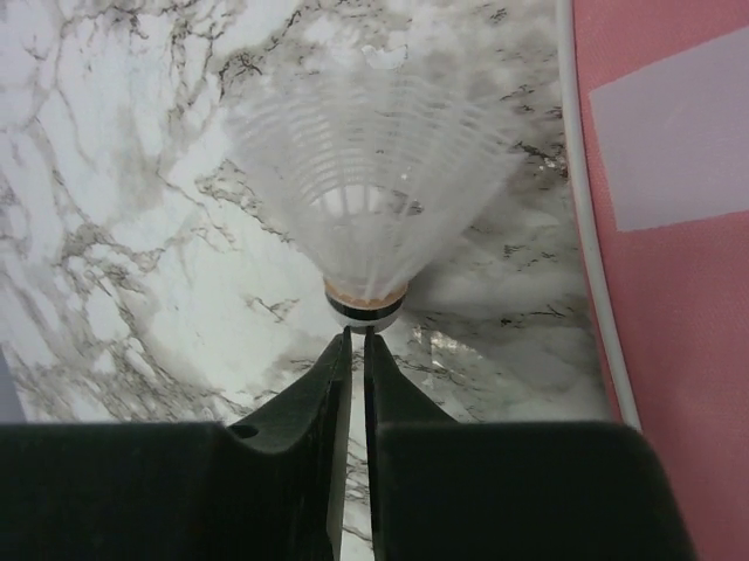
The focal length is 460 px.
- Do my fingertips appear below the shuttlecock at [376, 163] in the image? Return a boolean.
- true
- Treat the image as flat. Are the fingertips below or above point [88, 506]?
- above
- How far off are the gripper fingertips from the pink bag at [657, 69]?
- 10.6 cm
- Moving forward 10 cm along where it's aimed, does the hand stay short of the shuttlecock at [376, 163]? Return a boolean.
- false
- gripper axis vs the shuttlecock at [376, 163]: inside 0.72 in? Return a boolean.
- false
